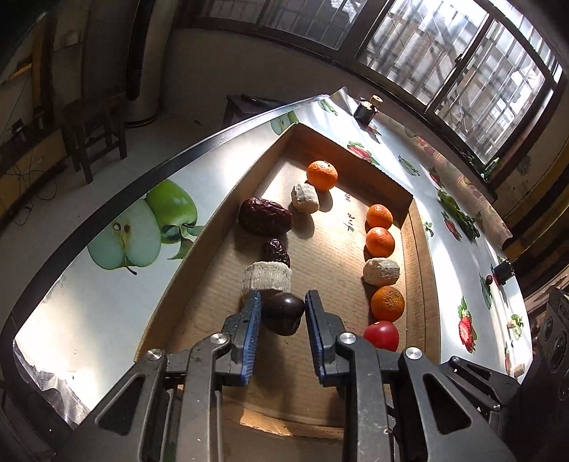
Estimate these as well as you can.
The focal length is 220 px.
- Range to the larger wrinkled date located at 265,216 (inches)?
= 6.5
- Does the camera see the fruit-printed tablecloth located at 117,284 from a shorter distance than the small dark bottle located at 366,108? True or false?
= true
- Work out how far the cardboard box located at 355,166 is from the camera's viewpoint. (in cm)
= 27.3
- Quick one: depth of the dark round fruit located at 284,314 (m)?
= 0.109
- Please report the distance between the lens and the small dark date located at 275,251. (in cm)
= 15.5
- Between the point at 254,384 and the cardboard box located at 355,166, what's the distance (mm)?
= 273
